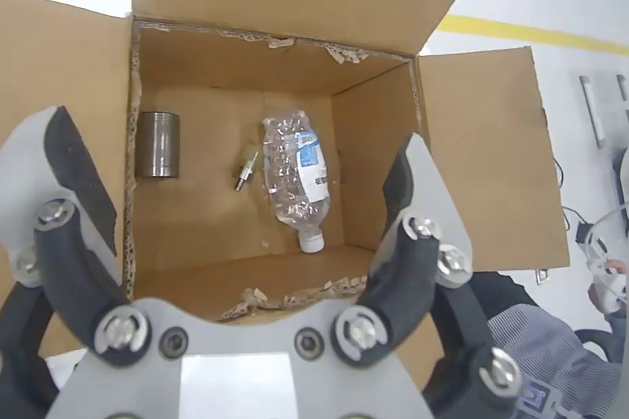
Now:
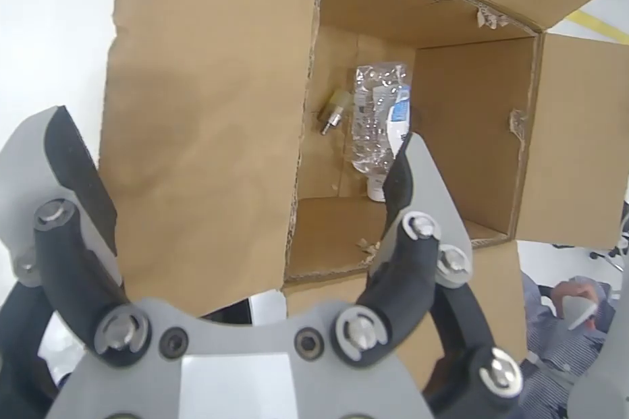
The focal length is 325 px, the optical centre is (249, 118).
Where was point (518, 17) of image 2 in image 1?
[377, 48]
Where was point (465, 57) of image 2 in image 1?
[365, 94]
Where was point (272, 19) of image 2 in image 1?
[75, 88]
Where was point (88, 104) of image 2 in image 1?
out of view
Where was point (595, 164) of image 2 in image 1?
[510, 173]
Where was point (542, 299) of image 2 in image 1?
[580, 343]
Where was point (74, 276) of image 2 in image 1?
on the gripper
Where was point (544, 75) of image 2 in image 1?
[428, 95]
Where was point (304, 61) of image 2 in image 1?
[121, 118]
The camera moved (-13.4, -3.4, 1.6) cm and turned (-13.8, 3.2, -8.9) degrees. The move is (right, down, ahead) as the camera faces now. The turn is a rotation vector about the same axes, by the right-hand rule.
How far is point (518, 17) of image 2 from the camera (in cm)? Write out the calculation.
In image 1: (377, 48)
Lens distortion: too large to triangulate
Depth: about 30.7 cm
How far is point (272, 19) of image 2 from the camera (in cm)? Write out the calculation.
In image 1: (75, 88)
Lens distortion: small
Corrected for the turn = (75, 88) rotated by (13.8, -3.2, 8.9) degrees = (52, -28)
Disparity in x = 52 - 272 = -220 px
Pixels from centre = 52 - 249 = -197 px
Depth = (focal length * move right - pixels from centre * move ahead) / disparity = (325 * (-13.4) - (-197) * 1.6) / (-220) = (-4355 - (-315.2)) / (-220) = -4039.8 / (-220) = 18.4 cm
